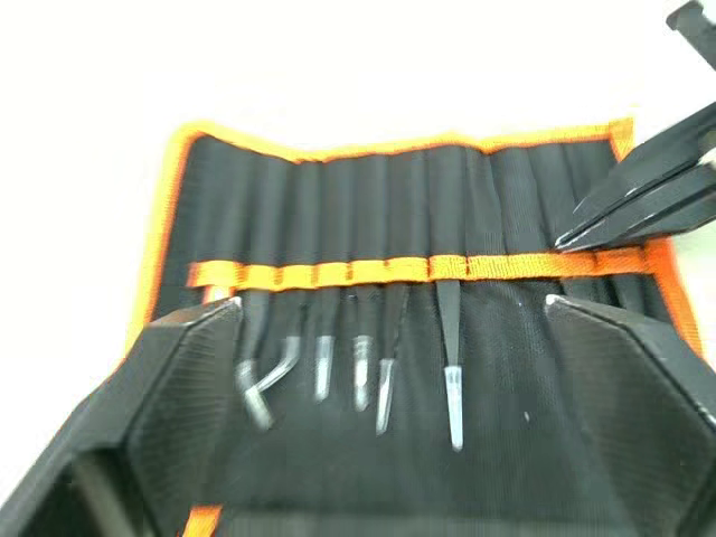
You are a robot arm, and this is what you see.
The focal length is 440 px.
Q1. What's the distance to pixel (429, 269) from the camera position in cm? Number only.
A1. 18.0

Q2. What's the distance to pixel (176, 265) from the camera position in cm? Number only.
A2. 18.7

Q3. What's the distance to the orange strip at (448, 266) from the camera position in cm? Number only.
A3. 17.6

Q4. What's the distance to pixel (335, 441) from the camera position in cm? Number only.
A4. 16.0

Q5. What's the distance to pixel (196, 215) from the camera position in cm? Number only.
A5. 19.4

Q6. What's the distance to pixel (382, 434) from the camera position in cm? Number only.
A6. 15.8

